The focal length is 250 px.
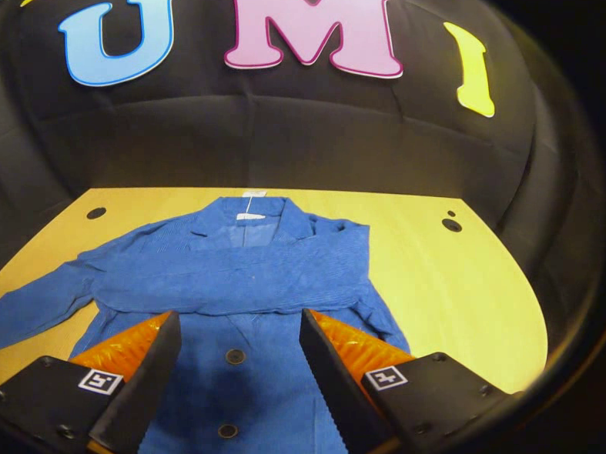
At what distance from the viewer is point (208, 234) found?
1.403 feet

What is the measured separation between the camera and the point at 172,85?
1.267 ft

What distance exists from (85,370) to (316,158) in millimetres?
578

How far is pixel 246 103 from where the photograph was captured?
17.60 inches

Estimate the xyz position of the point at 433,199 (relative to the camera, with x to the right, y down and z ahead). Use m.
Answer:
(0.389, -0.084, 0.651)

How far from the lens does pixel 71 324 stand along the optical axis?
204 mm

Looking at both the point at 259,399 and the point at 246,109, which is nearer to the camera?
the point at 259,399

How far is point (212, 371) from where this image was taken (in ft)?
0.677

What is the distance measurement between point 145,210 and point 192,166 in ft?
0.565

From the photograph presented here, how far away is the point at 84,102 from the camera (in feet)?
1.141

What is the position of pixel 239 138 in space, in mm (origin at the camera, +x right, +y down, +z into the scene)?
(-134, -226, 509)

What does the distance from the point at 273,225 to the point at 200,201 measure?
0.208 meters

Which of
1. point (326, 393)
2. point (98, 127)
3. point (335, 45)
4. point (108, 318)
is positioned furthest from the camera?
point (98, 127)

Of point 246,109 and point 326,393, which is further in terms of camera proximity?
point 246,109

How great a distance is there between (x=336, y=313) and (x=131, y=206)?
540 mm

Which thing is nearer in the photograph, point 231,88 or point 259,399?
point 259,399

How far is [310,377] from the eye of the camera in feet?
0.706

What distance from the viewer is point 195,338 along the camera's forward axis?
9.35 inches

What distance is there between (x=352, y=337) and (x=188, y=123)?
21.63 inches

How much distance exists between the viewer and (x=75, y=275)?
0.878ft

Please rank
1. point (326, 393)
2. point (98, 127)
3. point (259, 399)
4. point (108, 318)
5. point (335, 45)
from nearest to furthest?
point (326, 393) → point (259, 399) → point (108, 318) → point (335, 45) → point (98, 127)

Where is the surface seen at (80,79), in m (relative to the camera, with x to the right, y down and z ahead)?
(-0.478, -0.408, 0.294)
